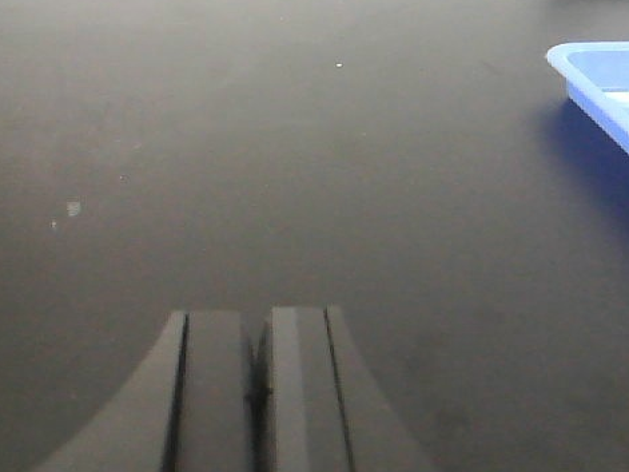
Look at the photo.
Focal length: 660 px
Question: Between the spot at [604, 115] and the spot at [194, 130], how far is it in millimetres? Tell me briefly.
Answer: It comes to 272mm.

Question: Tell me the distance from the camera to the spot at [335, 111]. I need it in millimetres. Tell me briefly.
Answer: That's 481mm.

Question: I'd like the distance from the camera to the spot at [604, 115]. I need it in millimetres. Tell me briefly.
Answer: The spot at [604, 115] sits about 448mm away.

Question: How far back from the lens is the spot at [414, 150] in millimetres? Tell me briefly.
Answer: I'd say 442mm.

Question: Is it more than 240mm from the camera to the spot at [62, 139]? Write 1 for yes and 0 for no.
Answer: 1

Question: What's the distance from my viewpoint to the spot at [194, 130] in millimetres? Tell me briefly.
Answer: Somewhere near 448mm.

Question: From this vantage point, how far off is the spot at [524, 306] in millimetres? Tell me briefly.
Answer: The camera is 330mm from the spot at [524, 306].

